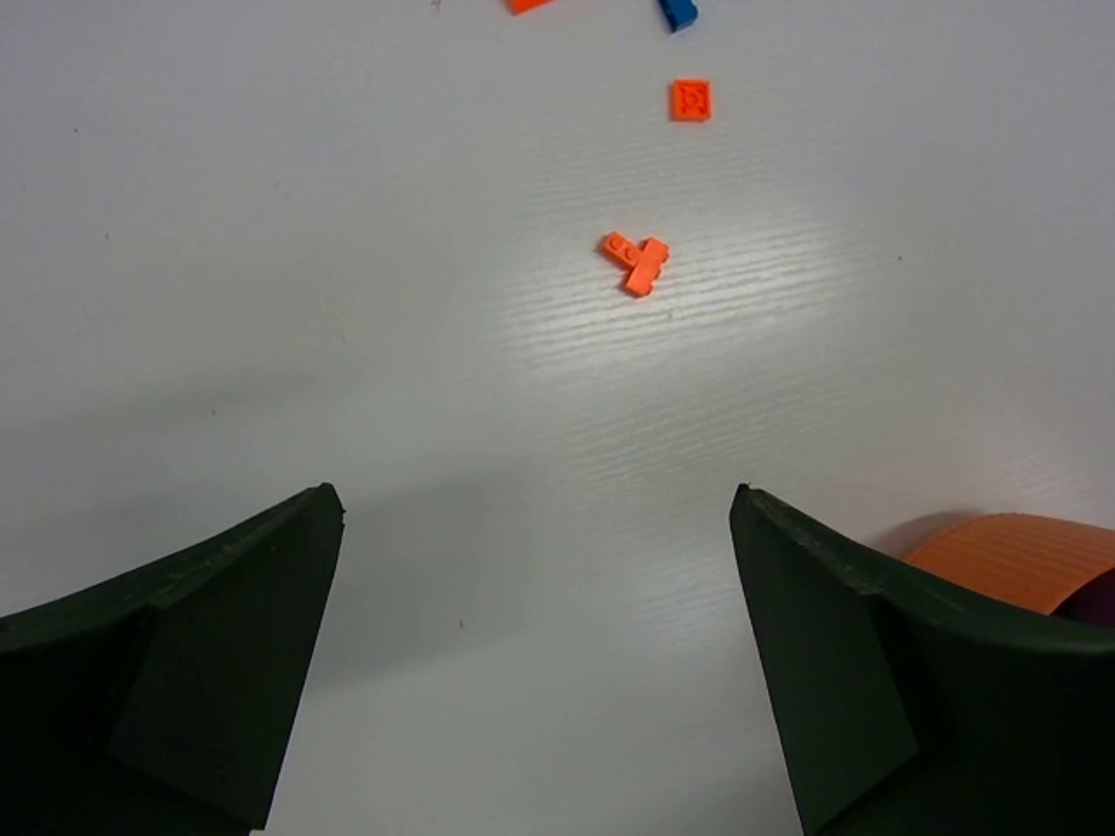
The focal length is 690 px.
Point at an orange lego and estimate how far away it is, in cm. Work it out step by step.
Position in the image: (645, 262)
Endpoints: (601, 244), (659, 274)
Span in the image = sqrt((659 - 601)^2 + (274 - 244)^2) = 65 px
True span ≈ 2.8 cm
Distance = focal length * true span / span in the image = 690 * 2.8 / 65 = 29.7 cm
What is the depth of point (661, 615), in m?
0.308
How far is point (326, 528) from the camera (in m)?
0.142
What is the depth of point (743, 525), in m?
0.139
